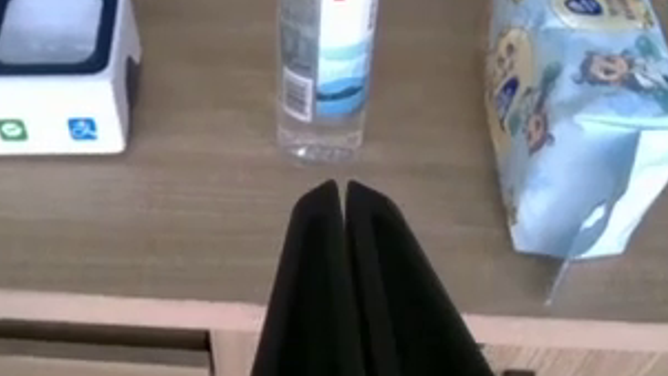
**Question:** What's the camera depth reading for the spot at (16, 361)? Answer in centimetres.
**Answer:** 50.1 cm

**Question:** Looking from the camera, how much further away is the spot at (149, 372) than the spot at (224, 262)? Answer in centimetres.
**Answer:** 7.8 cm

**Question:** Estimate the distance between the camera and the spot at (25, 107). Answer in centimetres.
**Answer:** 45.6 cm

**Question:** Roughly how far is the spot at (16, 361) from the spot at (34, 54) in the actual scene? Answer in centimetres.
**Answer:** 21.9 cm

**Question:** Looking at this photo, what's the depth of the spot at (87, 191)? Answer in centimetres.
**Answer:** 46.8 cm

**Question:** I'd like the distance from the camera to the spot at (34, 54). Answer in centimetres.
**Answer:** 46.2 cm

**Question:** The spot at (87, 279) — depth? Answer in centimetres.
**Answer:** 42.3 cm

